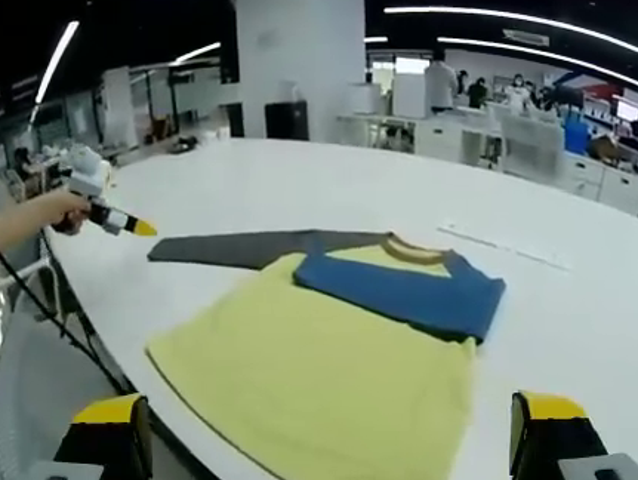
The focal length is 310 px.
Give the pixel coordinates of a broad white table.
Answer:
[601, 320]

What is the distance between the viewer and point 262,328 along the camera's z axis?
1.243ft

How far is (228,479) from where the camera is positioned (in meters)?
0.205

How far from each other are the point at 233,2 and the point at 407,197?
3.552m

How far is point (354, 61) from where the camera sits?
10.122 ft

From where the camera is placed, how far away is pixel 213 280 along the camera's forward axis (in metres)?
0.481

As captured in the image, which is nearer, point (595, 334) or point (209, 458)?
point (209, 458)

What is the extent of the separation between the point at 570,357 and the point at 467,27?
6.847m

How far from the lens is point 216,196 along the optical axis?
836mm

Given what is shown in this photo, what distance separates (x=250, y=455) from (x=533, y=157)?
207.2cm

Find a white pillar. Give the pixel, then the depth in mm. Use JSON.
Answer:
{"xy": [293, 48], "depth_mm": 2673}

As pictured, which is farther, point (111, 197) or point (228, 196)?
point (111, 197)

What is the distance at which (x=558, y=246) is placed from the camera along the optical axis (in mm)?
524

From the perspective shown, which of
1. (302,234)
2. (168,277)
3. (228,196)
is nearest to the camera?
(168,277)

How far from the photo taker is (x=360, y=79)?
322.0 centimetres

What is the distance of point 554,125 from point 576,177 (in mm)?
573

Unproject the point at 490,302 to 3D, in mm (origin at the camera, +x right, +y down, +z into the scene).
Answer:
(235, 83, 376)

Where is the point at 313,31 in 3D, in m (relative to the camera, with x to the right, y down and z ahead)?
(-0.075, -2.000, 2.521)

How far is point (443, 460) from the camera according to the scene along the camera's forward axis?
20.7 cm
